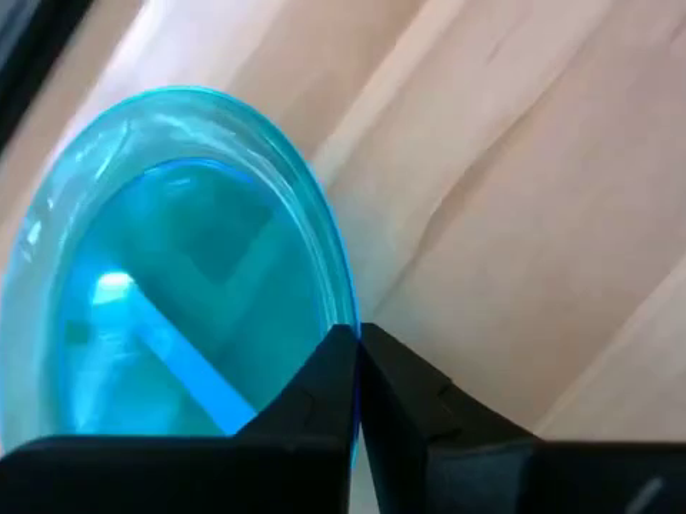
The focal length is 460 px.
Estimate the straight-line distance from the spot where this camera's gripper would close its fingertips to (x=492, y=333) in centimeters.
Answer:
3.7

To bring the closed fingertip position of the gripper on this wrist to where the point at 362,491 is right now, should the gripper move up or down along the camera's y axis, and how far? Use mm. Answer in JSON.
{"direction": "down", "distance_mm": 42}

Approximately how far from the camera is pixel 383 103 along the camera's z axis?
0.141 m

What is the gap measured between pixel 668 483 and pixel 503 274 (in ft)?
0.282

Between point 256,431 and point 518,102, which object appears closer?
point 256,431

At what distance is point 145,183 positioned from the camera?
0.526 ft

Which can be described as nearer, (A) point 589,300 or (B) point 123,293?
(A) point 589,300

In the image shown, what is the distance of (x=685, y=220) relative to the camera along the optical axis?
10.9 cm

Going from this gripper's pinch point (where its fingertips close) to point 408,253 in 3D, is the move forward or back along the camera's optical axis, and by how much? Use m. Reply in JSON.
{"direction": "forward", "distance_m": 0.021}

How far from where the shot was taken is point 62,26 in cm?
19.8

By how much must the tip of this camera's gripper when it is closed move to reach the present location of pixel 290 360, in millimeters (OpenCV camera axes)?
(-17, 9, 22)

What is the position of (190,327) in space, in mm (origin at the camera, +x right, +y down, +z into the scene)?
(-49, 23, 145)

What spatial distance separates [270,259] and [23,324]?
0.379ft

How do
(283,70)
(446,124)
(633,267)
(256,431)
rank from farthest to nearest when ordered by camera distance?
1. (283,70)
2. (446,124)
3. (633,267)
4. (256,431)

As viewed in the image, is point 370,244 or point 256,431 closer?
point 256,431

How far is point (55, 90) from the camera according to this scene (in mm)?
201

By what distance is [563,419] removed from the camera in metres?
0.110

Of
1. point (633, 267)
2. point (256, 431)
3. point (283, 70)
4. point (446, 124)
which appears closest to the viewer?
point (256, 431)

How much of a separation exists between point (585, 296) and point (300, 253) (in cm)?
7.4

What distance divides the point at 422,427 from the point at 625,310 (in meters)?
0.073

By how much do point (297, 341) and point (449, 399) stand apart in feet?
0.223

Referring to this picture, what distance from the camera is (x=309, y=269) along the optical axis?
13.4 cm

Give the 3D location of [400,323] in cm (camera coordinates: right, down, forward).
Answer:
(1.6, 1.8, 12.7)

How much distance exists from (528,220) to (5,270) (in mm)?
207

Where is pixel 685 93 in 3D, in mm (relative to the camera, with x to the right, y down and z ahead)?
(80, -38, 114)

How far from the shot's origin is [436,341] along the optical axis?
123 millimetres

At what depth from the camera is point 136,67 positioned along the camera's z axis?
0.184 meters
